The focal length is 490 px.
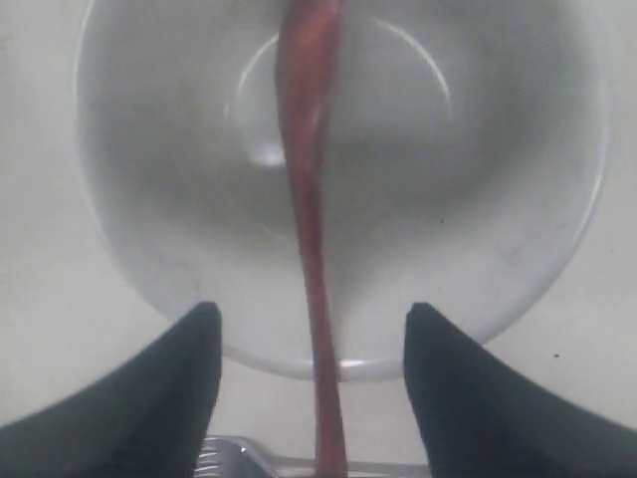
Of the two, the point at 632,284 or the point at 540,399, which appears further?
the point at 632,284

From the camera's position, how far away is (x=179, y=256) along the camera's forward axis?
147mm

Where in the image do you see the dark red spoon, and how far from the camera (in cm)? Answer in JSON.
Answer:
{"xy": [310, 199], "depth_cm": 17.7}

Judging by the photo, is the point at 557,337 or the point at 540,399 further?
the point at 557,337

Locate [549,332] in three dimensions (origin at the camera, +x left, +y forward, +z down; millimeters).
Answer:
(-83, 177, 41)

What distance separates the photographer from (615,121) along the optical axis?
0.157 metres

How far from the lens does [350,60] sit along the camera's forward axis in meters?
0.166

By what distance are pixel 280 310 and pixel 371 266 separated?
37 millimetres

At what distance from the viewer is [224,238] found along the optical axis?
6.34 inches

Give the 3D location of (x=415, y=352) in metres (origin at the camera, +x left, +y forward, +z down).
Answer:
(-0.022, 0.108, 0.030)

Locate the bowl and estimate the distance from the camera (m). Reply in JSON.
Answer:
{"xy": [498, 199], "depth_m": 0.154}

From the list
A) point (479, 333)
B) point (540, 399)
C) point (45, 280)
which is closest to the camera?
point (540, 399)

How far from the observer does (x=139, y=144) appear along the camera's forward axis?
0.495ft

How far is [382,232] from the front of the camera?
0.572 feet

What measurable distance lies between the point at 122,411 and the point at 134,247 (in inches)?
3.07

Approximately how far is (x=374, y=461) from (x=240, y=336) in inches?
3.98

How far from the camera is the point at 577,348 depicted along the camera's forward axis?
17.6cm

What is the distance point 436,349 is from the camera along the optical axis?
9.5 cm

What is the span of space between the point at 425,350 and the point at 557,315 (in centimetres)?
9.7
